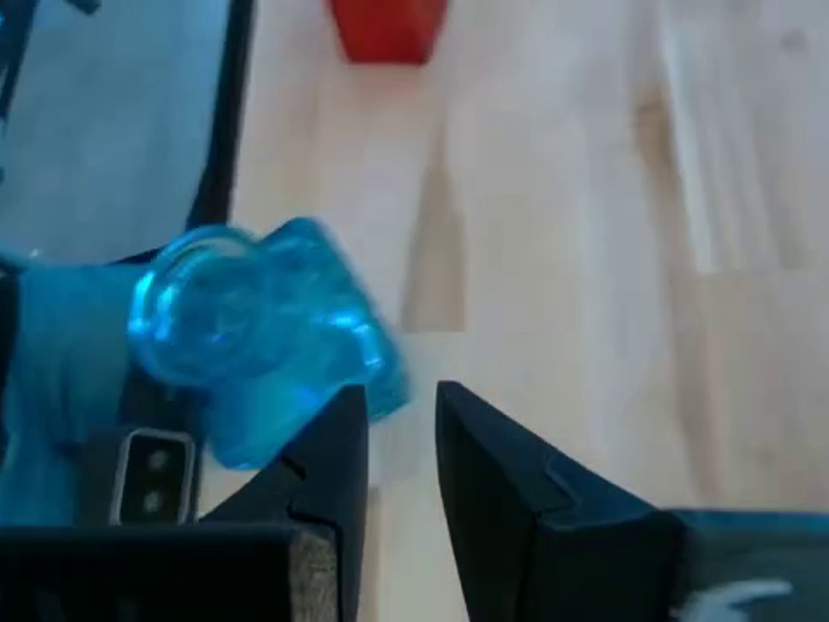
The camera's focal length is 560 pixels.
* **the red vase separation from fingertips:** 24.9 cm.
